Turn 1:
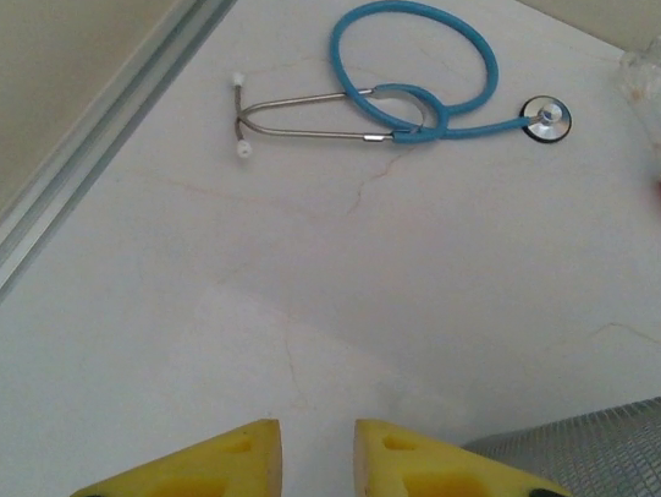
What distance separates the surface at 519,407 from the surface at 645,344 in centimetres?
12 cm

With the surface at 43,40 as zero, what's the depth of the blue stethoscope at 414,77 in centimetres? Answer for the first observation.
10 cm

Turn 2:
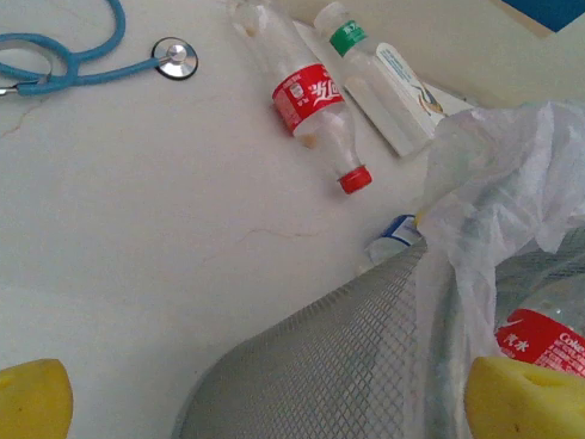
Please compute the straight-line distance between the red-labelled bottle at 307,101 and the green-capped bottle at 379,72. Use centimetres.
12 cm

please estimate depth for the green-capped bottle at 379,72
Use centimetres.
53 cm

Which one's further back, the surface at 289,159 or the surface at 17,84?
the surface at 289,159

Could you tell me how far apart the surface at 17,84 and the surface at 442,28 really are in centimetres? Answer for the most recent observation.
51 cm

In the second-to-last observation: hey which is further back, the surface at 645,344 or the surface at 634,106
the surface at 634,106

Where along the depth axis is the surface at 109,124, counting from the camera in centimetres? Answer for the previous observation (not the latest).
38 cm

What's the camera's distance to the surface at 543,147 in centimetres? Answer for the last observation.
16 cm

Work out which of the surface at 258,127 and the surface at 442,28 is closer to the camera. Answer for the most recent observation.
the surface at 258,127

